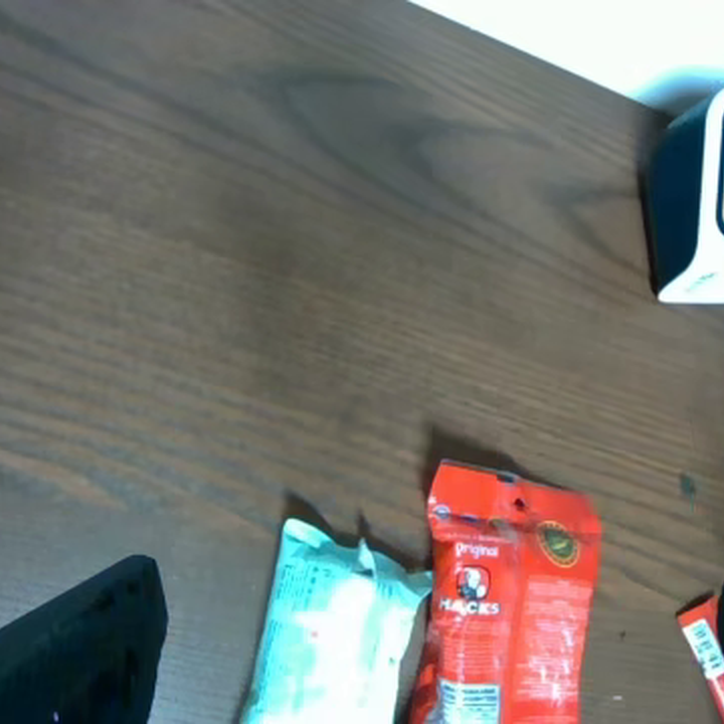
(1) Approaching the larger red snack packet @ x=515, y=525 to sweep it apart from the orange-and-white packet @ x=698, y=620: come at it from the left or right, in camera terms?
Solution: right
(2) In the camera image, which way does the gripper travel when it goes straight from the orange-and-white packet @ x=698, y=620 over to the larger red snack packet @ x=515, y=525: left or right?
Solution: left
